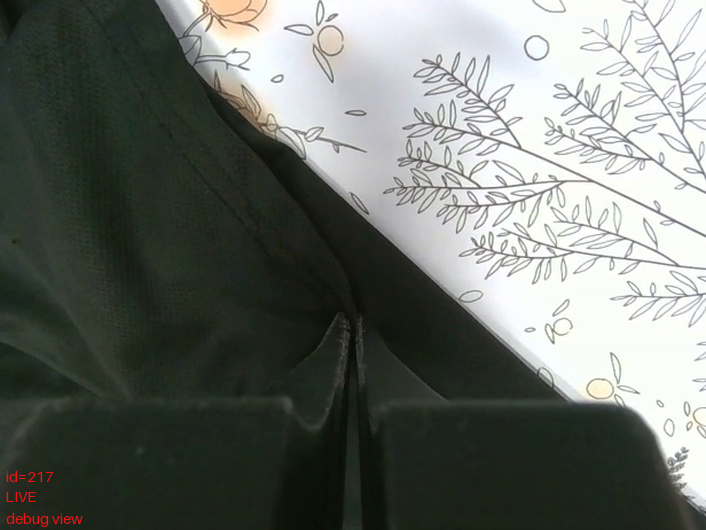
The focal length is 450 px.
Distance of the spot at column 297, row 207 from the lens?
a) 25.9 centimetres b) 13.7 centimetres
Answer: b
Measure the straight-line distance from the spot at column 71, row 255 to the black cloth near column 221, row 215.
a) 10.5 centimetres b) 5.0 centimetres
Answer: b
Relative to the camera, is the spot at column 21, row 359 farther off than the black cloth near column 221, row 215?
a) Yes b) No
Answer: a
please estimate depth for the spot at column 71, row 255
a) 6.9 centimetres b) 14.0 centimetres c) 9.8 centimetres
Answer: b
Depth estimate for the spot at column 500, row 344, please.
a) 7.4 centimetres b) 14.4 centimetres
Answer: b
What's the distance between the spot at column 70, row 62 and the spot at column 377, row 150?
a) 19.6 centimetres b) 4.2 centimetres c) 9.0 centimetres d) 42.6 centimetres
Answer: c
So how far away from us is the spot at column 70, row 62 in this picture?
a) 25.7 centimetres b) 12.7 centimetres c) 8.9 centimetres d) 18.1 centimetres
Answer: b
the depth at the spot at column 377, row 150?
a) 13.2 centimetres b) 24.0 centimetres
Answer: a
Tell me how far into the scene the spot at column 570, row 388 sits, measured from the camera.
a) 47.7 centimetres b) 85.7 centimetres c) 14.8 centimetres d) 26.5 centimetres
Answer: c
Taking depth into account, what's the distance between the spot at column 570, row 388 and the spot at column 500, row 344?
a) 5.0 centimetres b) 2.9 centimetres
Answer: b
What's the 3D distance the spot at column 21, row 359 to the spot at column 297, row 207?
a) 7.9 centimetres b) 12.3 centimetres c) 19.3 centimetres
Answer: b
